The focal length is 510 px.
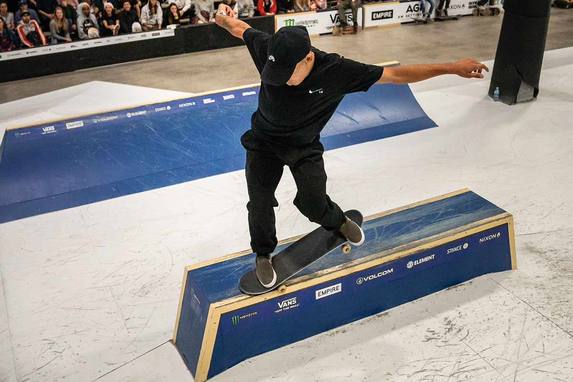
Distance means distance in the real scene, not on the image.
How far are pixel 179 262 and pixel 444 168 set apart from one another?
3440 mm

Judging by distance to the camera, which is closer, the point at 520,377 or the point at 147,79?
the point at 520,377

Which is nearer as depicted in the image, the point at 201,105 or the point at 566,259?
the point at 566,259

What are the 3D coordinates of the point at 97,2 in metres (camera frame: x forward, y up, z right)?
(12.21, 4.55, -4.57)

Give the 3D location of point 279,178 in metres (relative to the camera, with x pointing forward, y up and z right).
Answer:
(3.23, 0.08, -0.05)

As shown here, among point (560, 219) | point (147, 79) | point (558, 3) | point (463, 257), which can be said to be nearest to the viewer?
point (463, 257)

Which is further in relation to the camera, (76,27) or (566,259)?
(76,27)

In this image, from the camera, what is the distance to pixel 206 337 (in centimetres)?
323

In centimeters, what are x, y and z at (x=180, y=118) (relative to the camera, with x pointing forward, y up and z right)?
(700, 101, -147)

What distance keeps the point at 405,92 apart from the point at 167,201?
417 centimetres

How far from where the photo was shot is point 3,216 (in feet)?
18.3

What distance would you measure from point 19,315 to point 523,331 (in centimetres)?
389

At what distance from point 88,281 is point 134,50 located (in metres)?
8.87

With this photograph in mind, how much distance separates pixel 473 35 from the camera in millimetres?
12992

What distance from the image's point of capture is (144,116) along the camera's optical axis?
7.00m

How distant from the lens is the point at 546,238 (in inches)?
188

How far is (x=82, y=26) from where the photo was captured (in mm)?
11836

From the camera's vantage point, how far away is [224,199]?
226 inches

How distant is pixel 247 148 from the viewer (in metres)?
3.16

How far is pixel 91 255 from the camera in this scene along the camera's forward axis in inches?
191

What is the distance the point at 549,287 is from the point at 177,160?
439 centimetres

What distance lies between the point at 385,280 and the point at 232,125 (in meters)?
3.80

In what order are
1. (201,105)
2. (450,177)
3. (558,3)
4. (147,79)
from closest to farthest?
(450,177) < (201,105) < (147,79) < (558,3)
